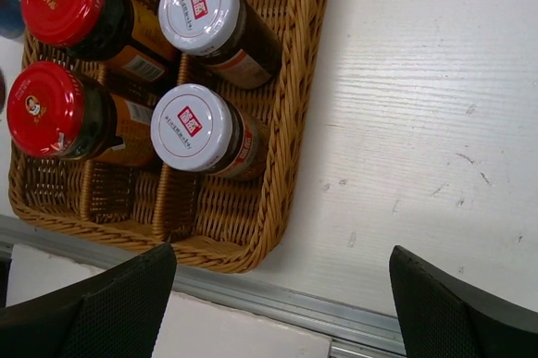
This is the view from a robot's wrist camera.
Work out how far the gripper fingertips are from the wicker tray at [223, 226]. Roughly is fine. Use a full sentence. The wicker tray at [223, 226] sits 21 cm from the gripper's fingertips.
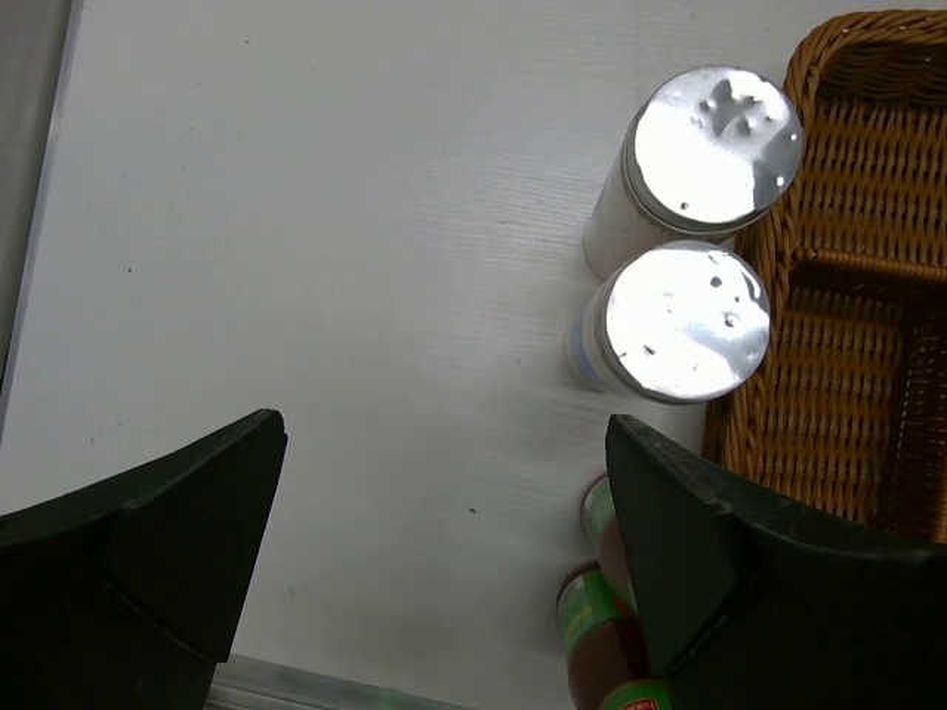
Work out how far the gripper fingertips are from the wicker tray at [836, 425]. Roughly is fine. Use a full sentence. The wicker tray at [836, 425] sits 29 cm from the gripper's fingertips.
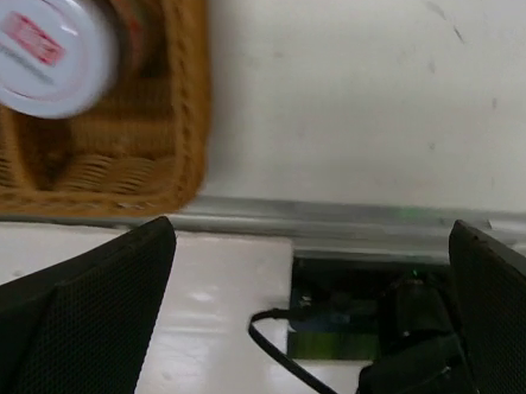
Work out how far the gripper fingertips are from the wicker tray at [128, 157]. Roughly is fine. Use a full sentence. The wicker tray at [128, 157] sits 22 cm from the gripper's fingertips.
